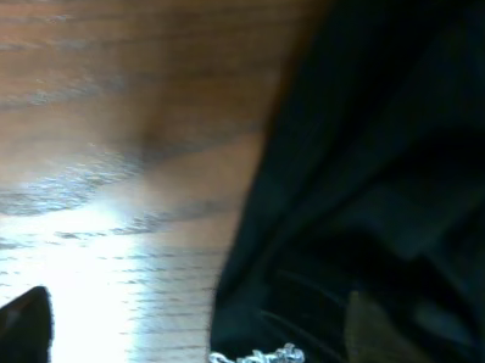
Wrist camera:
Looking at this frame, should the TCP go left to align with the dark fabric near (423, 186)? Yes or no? No
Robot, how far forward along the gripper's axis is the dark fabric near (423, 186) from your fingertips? Around 4.5 cm
